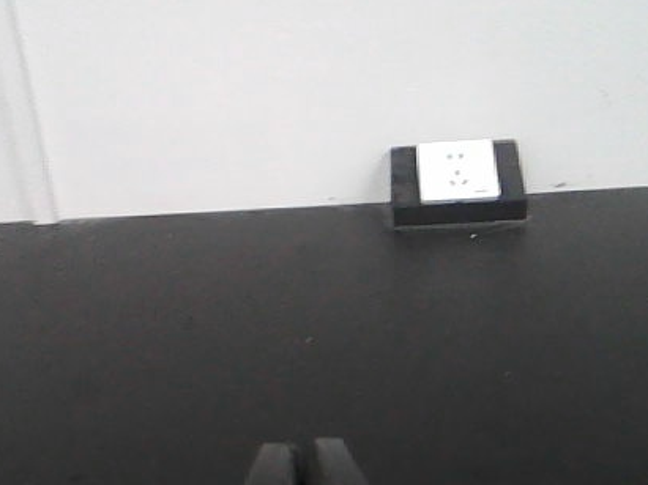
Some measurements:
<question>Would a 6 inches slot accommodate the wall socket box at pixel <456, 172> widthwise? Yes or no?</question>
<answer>Yes.</answer>
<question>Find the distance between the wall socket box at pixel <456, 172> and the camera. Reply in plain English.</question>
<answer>Along the camera's viewing axis, the wall socket box at pixel <456, 172> is 867 millimetres out.</answer>
